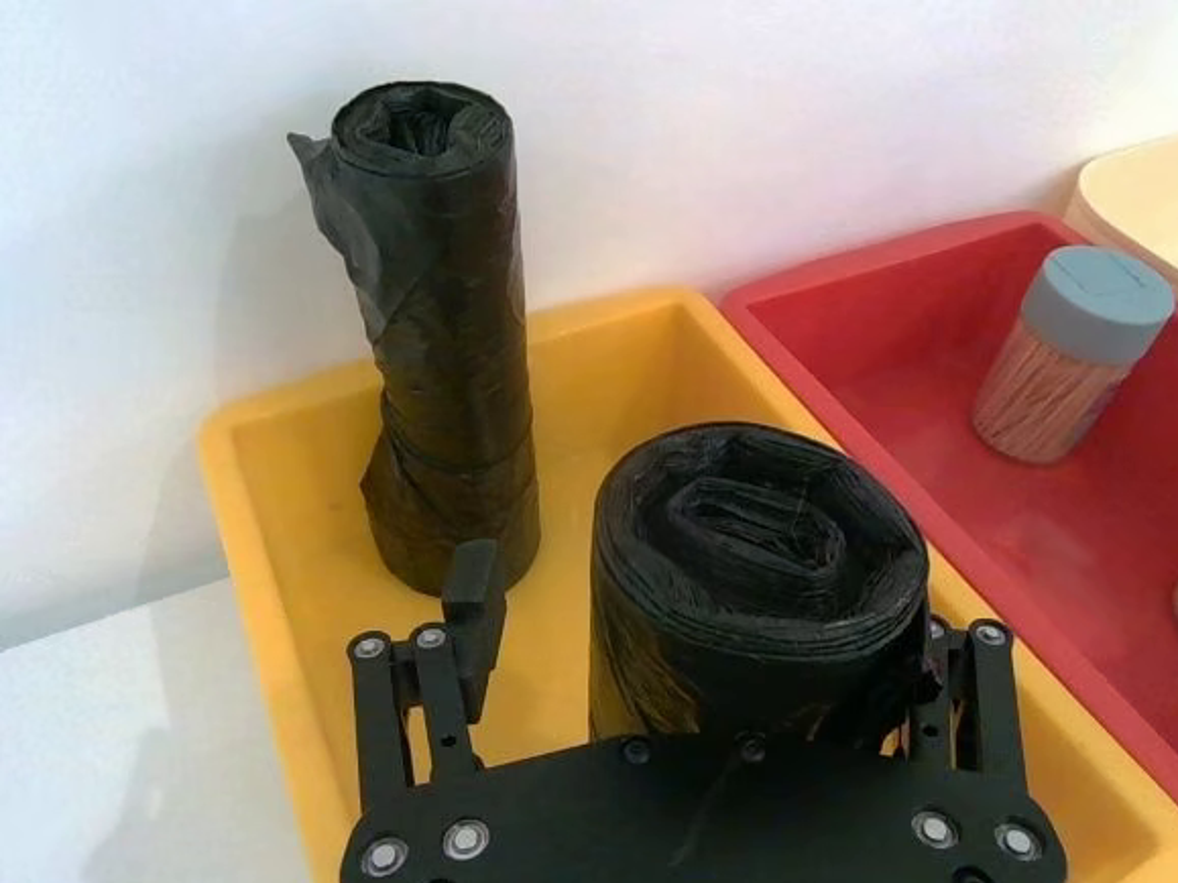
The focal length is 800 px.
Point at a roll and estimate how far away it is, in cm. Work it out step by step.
Position in the image: (761, 570)
Edges: (592, 579), (923, 586)
Size in the image = √((923 - 592)² + (586 - 579)²) = 331 px
Actual size ≈ 5.2 cm
Distance from the camera = focal length × actual size / size in the image = 800 × 5.2 / 331 = 12.6 cm
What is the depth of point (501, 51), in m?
0.221
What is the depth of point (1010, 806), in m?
0.107
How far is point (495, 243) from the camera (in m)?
0.195
